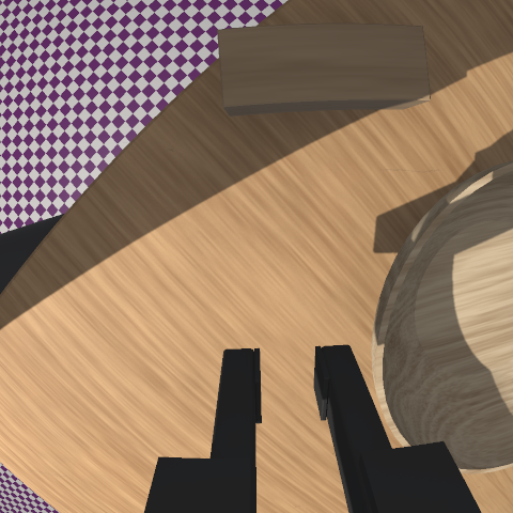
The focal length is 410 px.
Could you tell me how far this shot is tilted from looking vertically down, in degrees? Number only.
13

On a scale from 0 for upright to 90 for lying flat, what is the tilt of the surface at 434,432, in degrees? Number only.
27

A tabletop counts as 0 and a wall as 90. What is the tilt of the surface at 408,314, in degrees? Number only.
36

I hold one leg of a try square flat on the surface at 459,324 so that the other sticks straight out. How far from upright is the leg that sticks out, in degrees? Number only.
0

